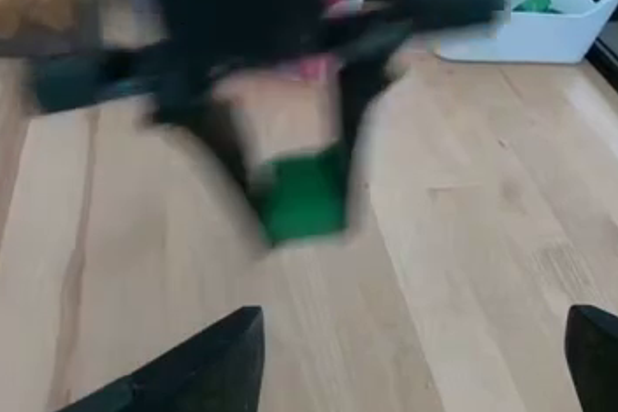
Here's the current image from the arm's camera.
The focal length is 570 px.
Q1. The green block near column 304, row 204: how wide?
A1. About 3.5 centimeters.

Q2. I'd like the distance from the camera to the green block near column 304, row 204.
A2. About 23.4 centimeters.

